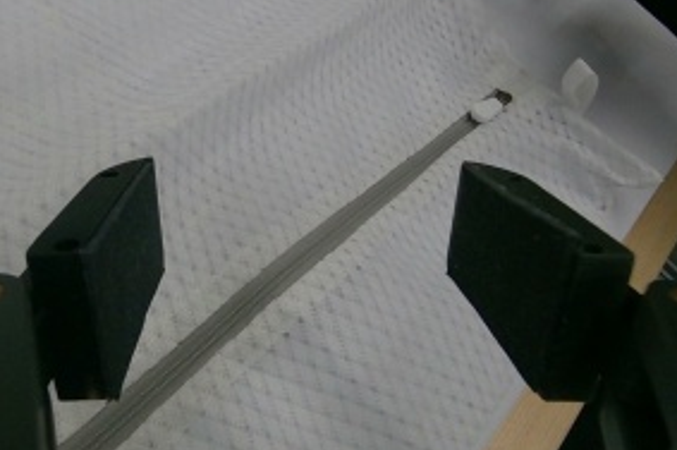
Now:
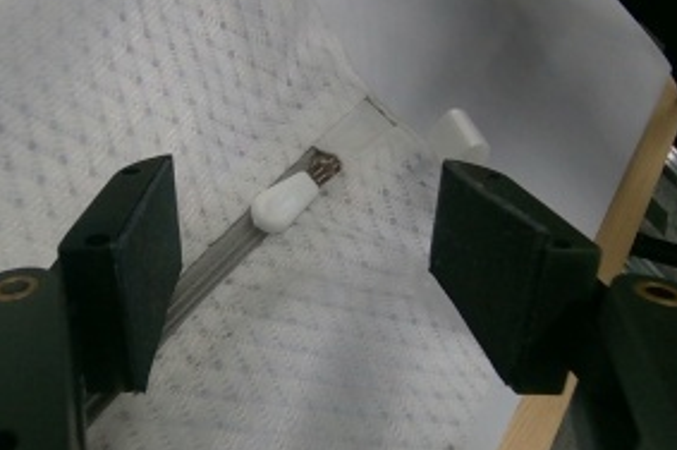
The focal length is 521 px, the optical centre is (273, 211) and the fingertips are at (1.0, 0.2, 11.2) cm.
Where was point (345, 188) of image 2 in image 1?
[516, 109]
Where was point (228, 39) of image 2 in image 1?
[451, 35]
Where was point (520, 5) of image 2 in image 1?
[608, 40]
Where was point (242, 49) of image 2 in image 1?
[458, 40]
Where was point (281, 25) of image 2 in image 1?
[478, 29]
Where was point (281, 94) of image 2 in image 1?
[477, 64]
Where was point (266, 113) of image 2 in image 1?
[471, 71]
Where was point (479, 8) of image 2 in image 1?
[581, 41]
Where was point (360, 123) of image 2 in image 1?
[520, 81]
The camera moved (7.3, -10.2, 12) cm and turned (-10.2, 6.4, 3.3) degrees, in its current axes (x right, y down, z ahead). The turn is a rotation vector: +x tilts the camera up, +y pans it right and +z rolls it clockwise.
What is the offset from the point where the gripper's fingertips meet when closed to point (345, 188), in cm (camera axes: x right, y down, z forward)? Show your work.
In image 1: (516, 109)
Lens distortion: small
With the camera's turn undone = (516, 109) rotated by (10.2, -6.4, -3.3) degrees = (450, 2)
Disparity in y = 2 - 188 = -186 px
Pixels from centre = 2 - 211 = -209 px
Depth = (focal length * move down - pixels from centre * move ahead) / disparity = (521 * (-10.2) - (-209) * 12) / (-186) = (-5314.2 - (-2508)) / (-186) = -2806.2 / (-186) = 15.1 cm
Right of the camera = (x - centre x) * depth / focal length = (345 - 273) * 15.1 / 521 = 2.1 cm
Down from the camera = (y - centre y) * depth / focal length = (188 - 211) * 15.1 / 521 = -0.7 cm
From the fingertips = (right, down, depth) - fingertips = (2.1, -0.7, 15.1) - (1.0, 0.2, 11.2) = (1.1, -0.9, 3.9) cm
Would the fingertips close on that exact spot? no
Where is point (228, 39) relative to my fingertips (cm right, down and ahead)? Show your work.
In image 1: (451, 35)
Lens distortion: small
With the camera's turn undone = (451, 35) rotated by (10.2, -6.4, -3.3) degrees = (386, -78)
Disparity in x = 386 - 228 = 158 px
Pixels from centre = 386 - 273 = 113 px
Depth = (focal length * move right - pixels from centre * move ahead) / disparity = (521 * 7.3 - 113 * 12) / 158 = (3803.3 - 1356) / 158 = 2447.3 / 158 = 15.5 cm
Right of the camera = (x - centre x) * depth / focal length = (228 - 273) * 15.5 / 521 = -1.3 cm
Down from the camera = (y - centre y) * depth / focal length = (39 - 211) * 15.5 / 521 = -5.1 cm
From the fingertips = (right, down, depth) - fingertips = (-1.3, -5.1, 15.5) - (1.0, 0.2, 11.2) = (-2.3, -5.3, 4.3) cm
Would the fingertips close on that exact spot? no
